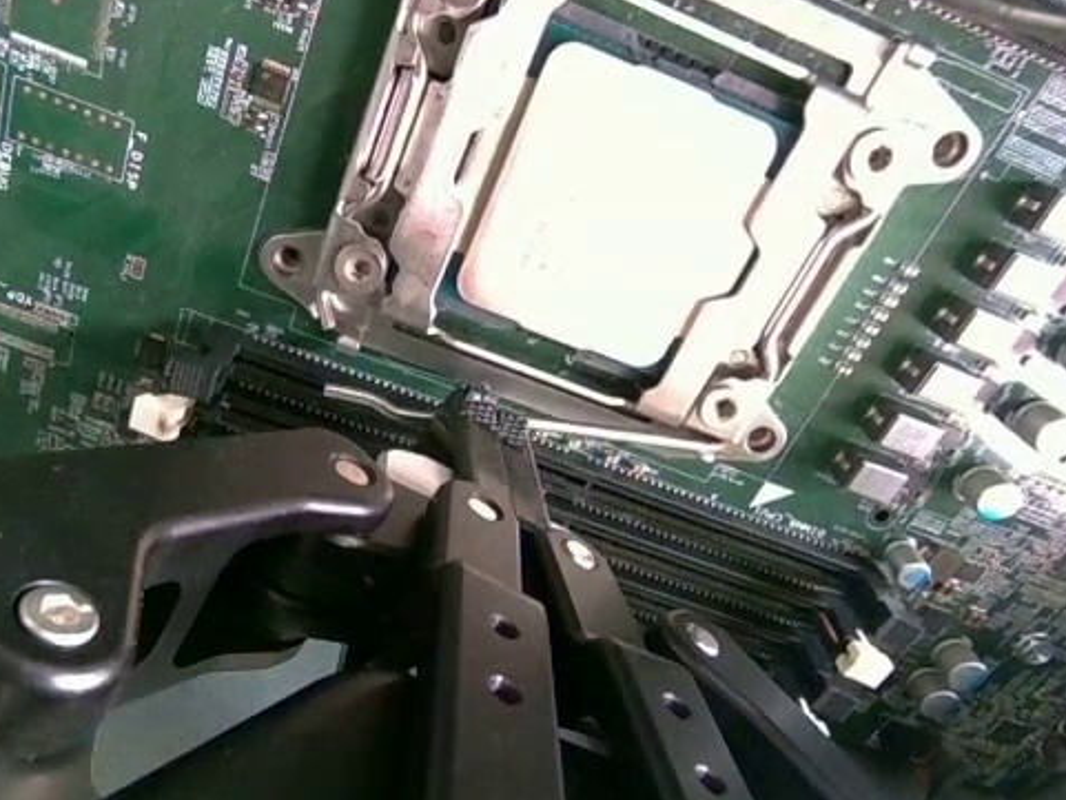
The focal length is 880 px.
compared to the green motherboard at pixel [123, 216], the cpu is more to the right in this shot.
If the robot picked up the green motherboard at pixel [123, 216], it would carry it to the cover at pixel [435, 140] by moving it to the right in the frame.
